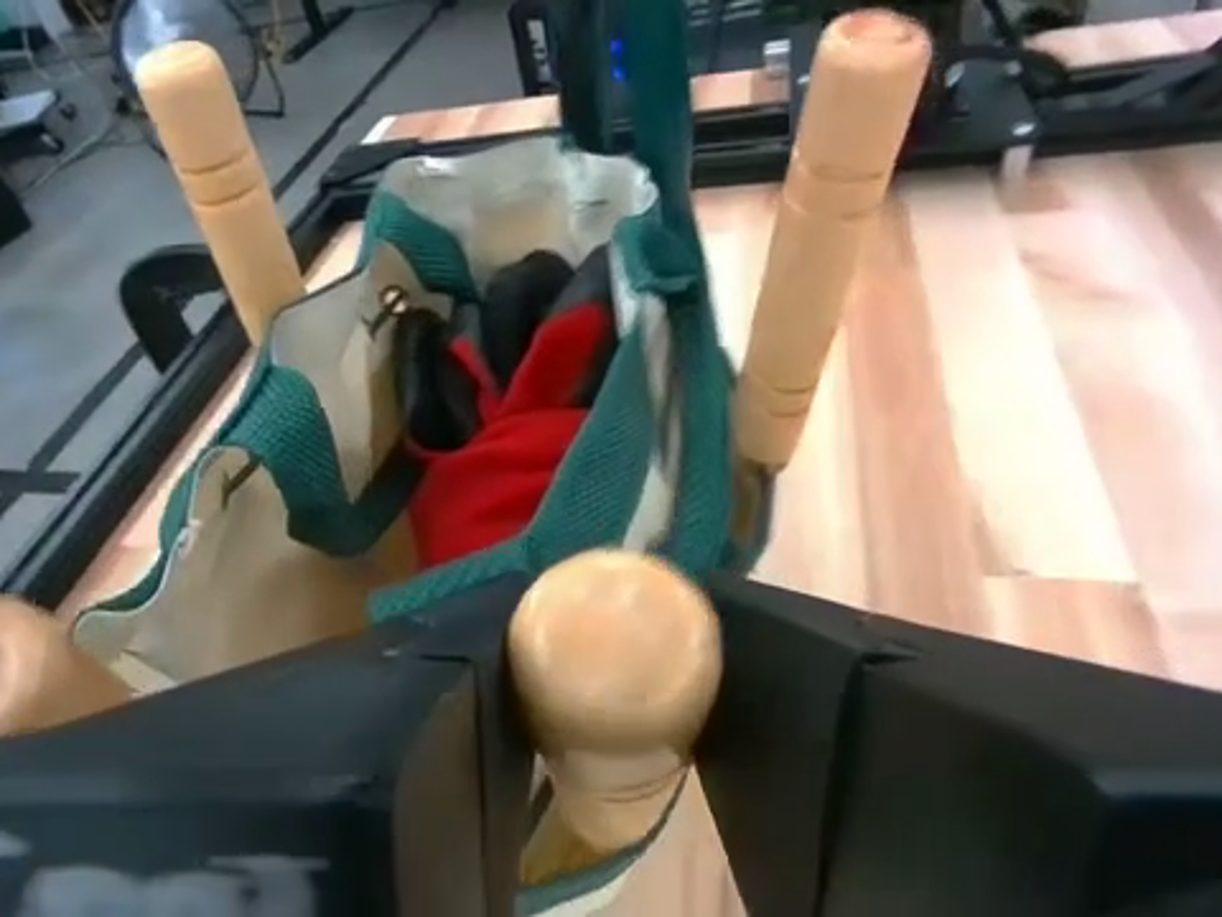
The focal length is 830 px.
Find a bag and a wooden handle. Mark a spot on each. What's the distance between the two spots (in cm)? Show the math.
Bag: at (288, 556), depth: about 17.8 cm
Wooden handle: at (871, 59), depth: about 12.2 cm
Offset across the image: about 13.0 cm
Depth offset = 17.8 - 12.2 = 5.6 cm
Straight-line distance = sqrt(offset across the image^2 + depth offset^2) = sqrt(13.0^2 + 5.6^2) = 14.2 cm
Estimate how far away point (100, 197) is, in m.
3.163
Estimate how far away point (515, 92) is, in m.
3.052
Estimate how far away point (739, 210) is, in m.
0.481
